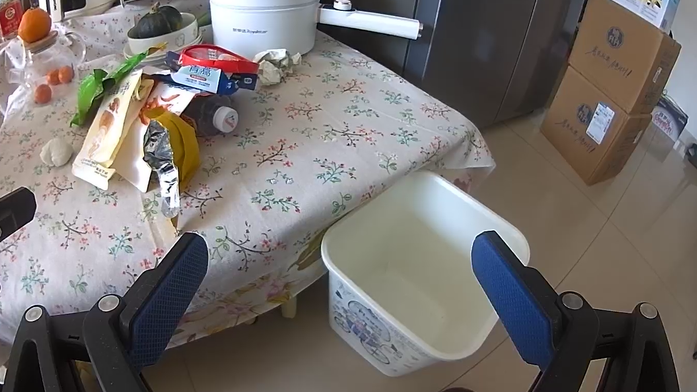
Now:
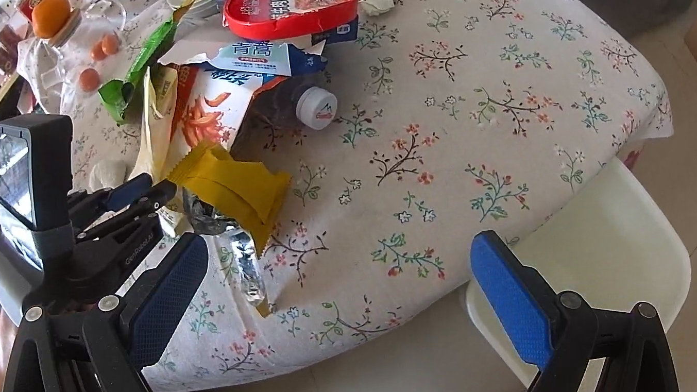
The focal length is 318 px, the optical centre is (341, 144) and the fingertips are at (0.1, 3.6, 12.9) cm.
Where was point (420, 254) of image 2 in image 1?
[283, 199]
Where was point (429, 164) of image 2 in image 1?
[290, 157]
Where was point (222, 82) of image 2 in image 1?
[175, 89]
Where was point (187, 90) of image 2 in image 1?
[150, 92]
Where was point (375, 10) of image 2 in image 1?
[267, 81]
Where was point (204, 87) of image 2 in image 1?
[162, 91]
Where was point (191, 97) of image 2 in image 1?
[151, 96]
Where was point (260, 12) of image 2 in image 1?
[203, 59]
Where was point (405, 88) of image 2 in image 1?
[279, 123]
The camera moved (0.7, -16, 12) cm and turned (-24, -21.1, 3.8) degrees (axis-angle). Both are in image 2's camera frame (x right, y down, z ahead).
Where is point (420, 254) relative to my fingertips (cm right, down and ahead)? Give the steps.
Same point in image 1: (283, 199)
Lens distortion: small
With the camera's turn undone = (283, 199) rotated by (24, 21.1, -3.8) degrees = (402, 62)
Shift in y = 62 - 254 = -192 px
Pixels from centre = 62 - 144 = -82 px
Depth = (focal length * move down - pixels from centre * move ahead) / shift = (318 * (-16) - (-82) * 12) / (-192) = (-5088 - (-984)) / (-192) = -4104 / (-192) = 21.4 cm
Right of the camera ≈ 5.7 cm
Down from the camera ≈ 8.0 cm
Offset = (right, down, depth) - fingertips = (5.7, 8.0, 21.4) - (0.1, 3.6, 12.9) = (5.6, 4.4, 8.5) cm
Between the fingers? no
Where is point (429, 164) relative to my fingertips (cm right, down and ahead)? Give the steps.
Same point in image 1: (290, 157)
Lens distortion: small
With the camera's turn undone = (290, 157) rotated by (24, 21.1, -3.8) degrees = (407, 15)
Shift in y = 15 - 164 = -149 px
Pixels from centre = 15 - 144 = -129 px
Depth = (focal length * move down - pixels from centre * move ahead) / shift = (318 * (-16) - (-129) * 12) / (-149) = (-5088 - (-1548)) / (-149) = -3540 / (-149) = 23.8 cm
Right of the camera ≈ 6.8 cm
Down from the camera ≈ 1.6 cm
Offset = (right, down, depth) - fingertips = (6.8, 1.6, 23.8) - (0.1, 3.6, 12.9) = (6.7, -2.0, 10.9) cm
Between the fingers? no
